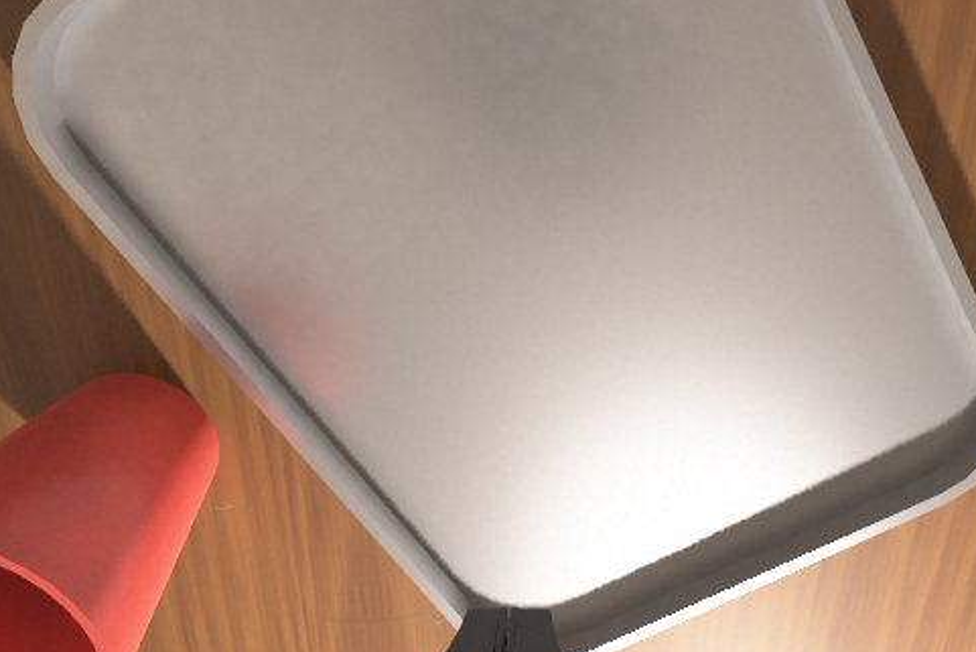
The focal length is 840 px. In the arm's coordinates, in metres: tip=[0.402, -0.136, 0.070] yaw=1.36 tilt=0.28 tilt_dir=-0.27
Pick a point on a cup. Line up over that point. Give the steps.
Cup: at (74, 535)
Going straight down, the gripper lands at: (542, 288)
Offset right in the picture: about -0.126 m
Offset up in the picture: about -0.037 m
Picture right, in the arm's axes = (cos(yaw), sin(yaw)) = (cos(1.36), sin(1.36)) = (0.209, 0.978)
Picture up, in the arm's axes = (-sin(yaw), cos(yaw)) = (-0.978, 0.209)
Move = offset right * picture right + offset up * picture up = -0.126 * (0.209, 0.978) + (-0.037) * (-0.978, 0.209) = (0.010, -0.131) m
Target = tip + move = (0.402, -0.136) + (0.010, -0.131) = (0.412, -0.267) m
Distance to move = sqrt(0.010^2 + (-0.131)^2) = 0.131 m
Lined up before moving (within 0.02 m)? 0.131 >= 0.02, so no
